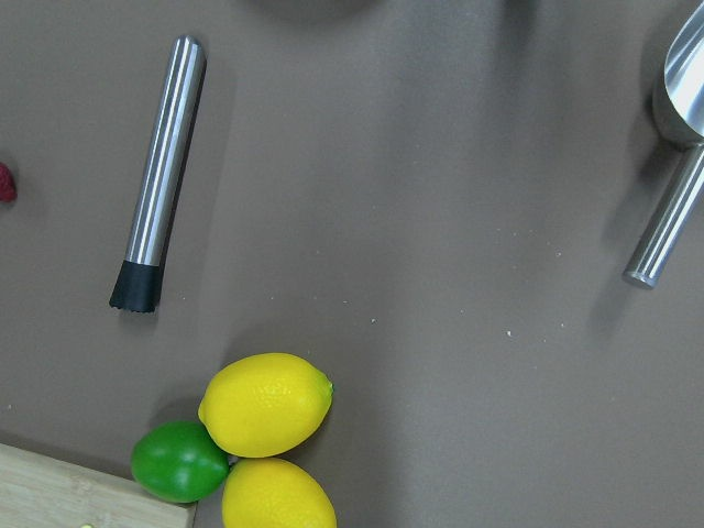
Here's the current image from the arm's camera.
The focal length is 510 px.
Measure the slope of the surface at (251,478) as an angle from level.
50 degrees

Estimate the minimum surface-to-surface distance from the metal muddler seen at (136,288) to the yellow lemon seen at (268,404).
0.07 m

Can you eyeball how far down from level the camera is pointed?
84 degrees

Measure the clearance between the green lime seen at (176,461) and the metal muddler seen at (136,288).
0.08 m

